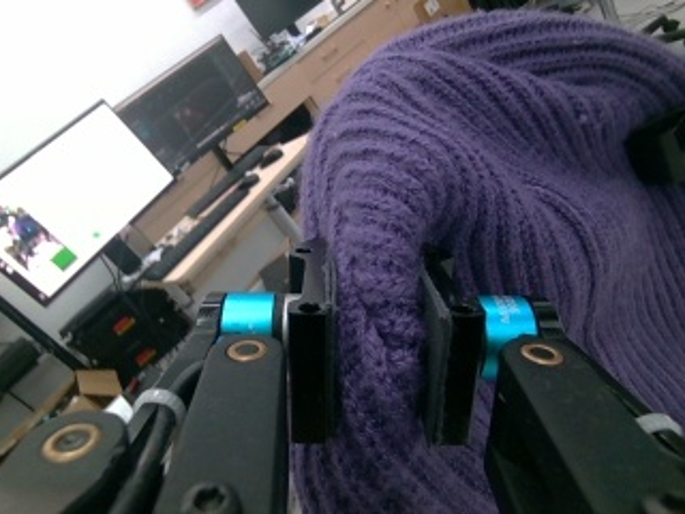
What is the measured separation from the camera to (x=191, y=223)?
5.586 ft

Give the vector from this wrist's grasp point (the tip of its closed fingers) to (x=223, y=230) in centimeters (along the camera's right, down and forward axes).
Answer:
(-36.9, -8.8, 128.7)

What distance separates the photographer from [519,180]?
13.3 cm

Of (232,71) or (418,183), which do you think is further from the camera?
(232,71)

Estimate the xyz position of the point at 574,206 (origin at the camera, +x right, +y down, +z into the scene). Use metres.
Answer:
(0.067, -0.015, 0.137)

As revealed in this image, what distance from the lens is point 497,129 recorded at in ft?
0.45

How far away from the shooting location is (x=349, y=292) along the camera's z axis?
0.287 feet

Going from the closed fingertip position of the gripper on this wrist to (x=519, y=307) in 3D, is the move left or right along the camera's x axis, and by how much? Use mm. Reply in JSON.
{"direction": "right", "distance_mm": 27}

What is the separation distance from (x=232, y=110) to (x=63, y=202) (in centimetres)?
73.8

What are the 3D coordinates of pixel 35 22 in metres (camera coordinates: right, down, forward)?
(-1.634, -1.247, 2.358)

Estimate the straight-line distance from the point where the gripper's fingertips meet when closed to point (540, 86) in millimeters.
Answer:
81

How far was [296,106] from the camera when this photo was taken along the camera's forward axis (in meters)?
2.69

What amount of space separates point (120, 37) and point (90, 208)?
165.7 centimetres

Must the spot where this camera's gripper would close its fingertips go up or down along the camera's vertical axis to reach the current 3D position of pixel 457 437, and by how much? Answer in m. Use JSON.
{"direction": "down", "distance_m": 0.026}

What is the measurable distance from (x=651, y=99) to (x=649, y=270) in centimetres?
5.6

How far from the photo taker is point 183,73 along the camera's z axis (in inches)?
67.73

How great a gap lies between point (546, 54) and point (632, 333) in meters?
0.09

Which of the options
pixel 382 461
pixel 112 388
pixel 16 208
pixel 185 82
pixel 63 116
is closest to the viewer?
pixel 382 461

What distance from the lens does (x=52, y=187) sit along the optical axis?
1379 mm

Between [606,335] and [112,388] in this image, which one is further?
[112,388]

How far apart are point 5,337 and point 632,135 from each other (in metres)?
3.12

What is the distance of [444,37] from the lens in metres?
0.14

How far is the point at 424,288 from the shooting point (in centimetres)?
9.1

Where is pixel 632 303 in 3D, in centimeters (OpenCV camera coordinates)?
(9.4, 1.5, 15.5)

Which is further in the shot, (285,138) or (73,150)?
(285,138)

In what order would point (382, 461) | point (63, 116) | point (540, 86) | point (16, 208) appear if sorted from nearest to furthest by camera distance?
point (382, 461)
point (540, 86)
point (16, 208)
point (63, 116)

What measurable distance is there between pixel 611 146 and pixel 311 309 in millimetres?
123
